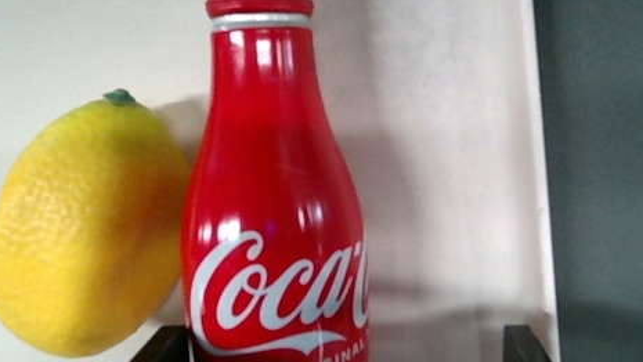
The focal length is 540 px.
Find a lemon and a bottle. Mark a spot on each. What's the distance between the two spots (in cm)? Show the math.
Lemon: at (80, 227), depth ≈ 14.3 cm
Bottle: at (278, 236), depth ≈ 12.6 cm
Gap in the image plane ≈ 5.7 cm
Depth gap = 14.3 - 12.6 = 1.7 cm
Straight-line distance = √(gap in the image plane² + depth gap²) = √(5.7² + 1.7²) = 5.9 cm
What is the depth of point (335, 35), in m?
0.180
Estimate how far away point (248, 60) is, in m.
0.131
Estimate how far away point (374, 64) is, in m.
0.178
